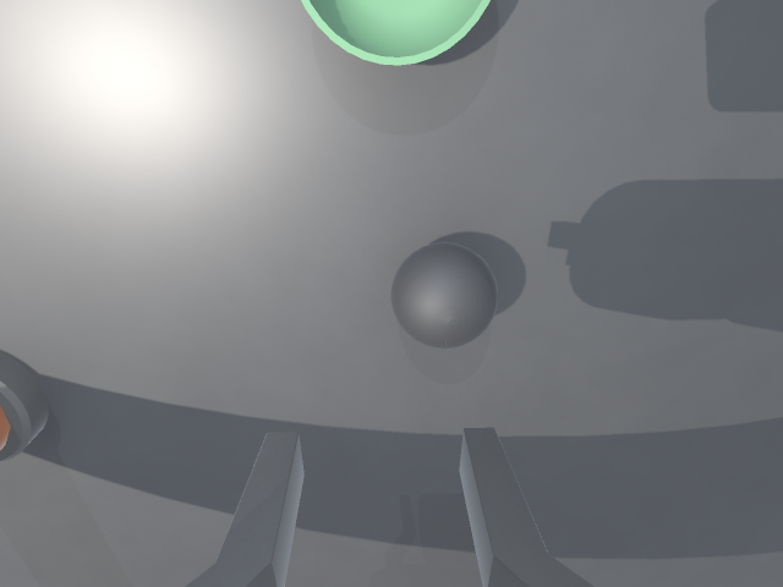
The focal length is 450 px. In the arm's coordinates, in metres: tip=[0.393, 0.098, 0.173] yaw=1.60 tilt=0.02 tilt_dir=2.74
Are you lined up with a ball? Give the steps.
Ball: at (444, 295)
Going straight down, the gripper lands at: (376, 210)
Offset right in the picture ≈ 0.031 m
Offset up in the picture ≈ -0.026 m
Picture right, in the arm's axes = (cos(yaw), sin(yaw)) = (cos(1.60), sin(1.60)) = (-0.029, 1.000)
Picture up, in the arm's axes = (-sin(yaw), cos(yaw)) = (-1.000, -0.029)
Move = offset right × picture right + offset up × picture up = 0.031 × (-0.029, 1.000) + (-0.026) × (-1.000, -0.029) = (0.025, 0.032) m
Target = tip + move = (0.393, 0.098) + (0.025, 0.032) = (0.418, 0.130) m
Distance to move = √(0.025² + 0.032²) = 0.041 m
Lined up (within 0.02 m)? 0.041 ≥ 0.02, so no
